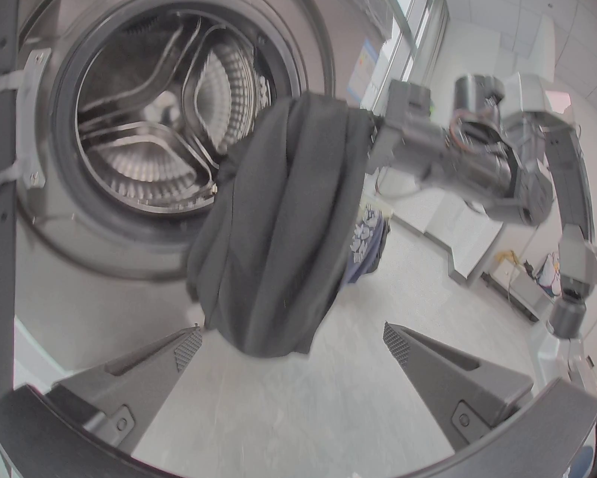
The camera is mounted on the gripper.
(1) Please tell me the depth of the spot at [417, 71] as seen from the camera.
Solution: ~1.426 m.
(2) For this image, determine the depth of the black garment near [274, 235].
Solution: ~0.164 m.
(3) Is it the spot at [225, 98] or the spot at [327, 102] that's closer to the camera?
Solution: The spot at [327, 102].
(4) Tell me the distance between the camera and the spot at [422, 277].
Solution: ~1.247 m.
(5) how far apart the black garment near [274, 235] and the spot at [225, 98]
Solution: ~0.483 m.
(6) The spot at [355, 382] vs the spot at [360, 178], which is nearer the lens?
Solution: The spot at [360, 178].
